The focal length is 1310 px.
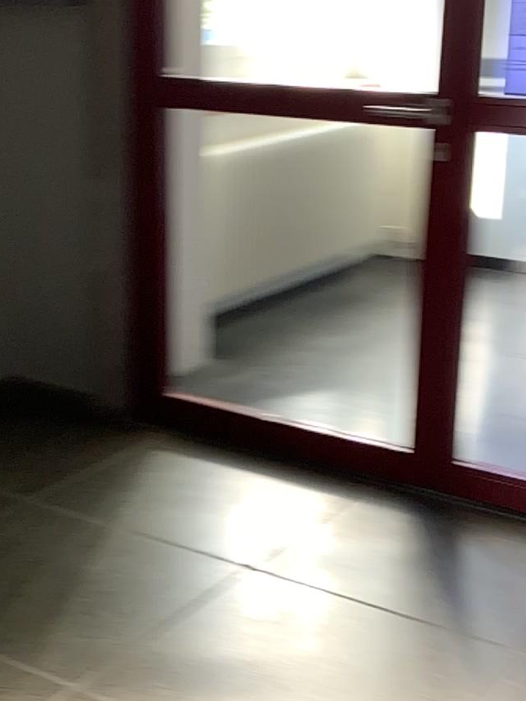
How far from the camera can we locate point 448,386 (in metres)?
3.68

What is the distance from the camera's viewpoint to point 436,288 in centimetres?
354

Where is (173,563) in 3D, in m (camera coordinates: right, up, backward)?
(-0.22, -0.53, -3.23)

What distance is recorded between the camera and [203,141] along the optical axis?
449cm

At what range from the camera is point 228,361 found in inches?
194

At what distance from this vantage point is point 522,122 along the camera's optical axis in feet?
11.0

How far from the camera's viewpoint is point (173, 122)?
4.17m

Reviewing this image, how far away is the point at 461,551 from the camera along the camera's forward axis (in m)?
3.35

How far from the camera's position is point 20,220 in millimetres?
4246

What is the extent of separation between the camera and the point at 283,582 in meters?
3.15
